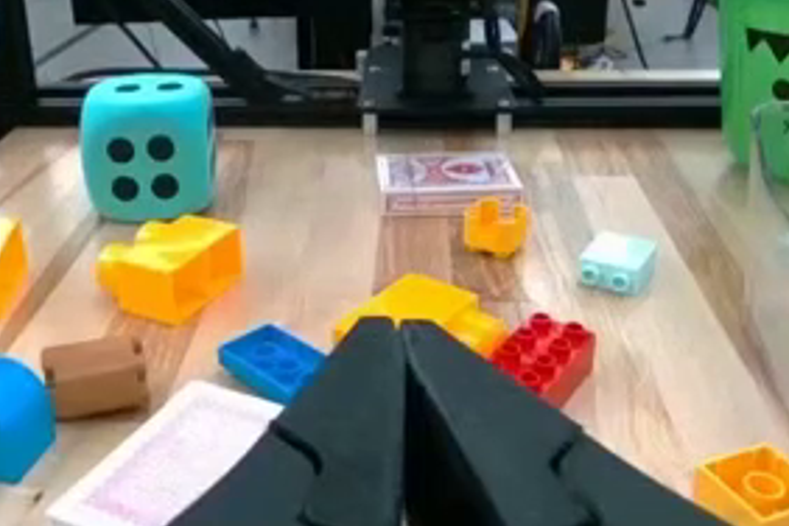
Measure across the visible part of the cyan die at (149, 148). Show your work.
True size ≈ 8.3 cm
Endpoints: (82, 148), (214, 148)
Size in the image = 214 − 82 = 132 px
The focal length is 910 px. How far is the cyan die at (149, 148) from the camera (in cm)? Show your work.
Distance = focal length × true size ÷ size in the image = 910 × 8.3 ÷ 132 = 57.2 cm
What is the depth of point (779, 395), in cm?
39.7
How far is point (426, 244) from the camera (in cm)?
54.7
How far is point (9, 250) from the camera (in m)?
0.500
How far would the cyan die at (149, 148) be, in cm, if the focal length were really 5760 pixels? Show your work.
Distance = focal length × true size ÷ size in the image = 5760 × 8.3 ÷ 132 = 362.2 cm
